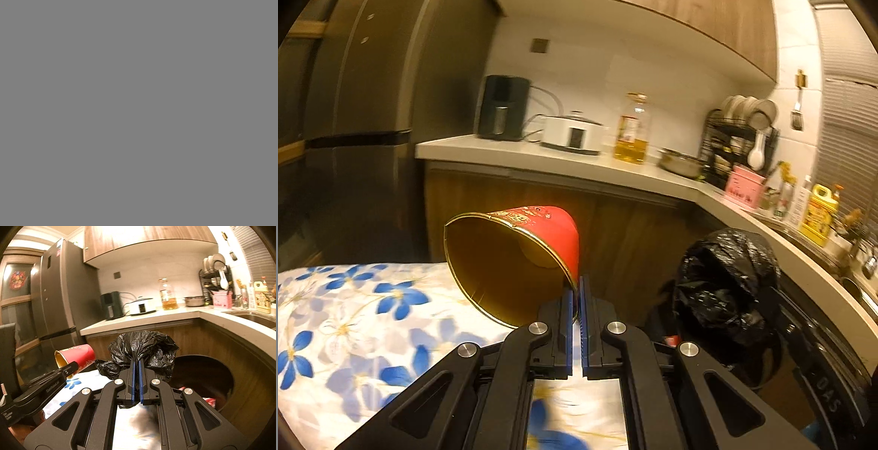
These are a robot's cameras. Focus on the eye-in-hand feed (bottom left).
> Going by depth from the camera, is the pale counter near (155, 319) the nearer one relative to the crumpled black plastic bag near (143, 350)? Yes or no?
No.
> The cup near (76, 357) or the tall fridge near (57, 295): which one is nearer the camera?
The cup.
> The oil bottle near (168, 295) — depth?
Approximately 96.8 centimeters.
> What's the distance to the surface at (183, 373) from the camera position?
Approximately 31.7 centimeters.
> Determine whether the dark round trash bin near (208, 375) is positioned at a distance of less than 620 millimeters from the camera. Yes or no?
Yes.
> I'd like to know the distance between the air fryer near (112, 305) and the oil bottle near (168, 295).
Approximately 59.3 centimeters.
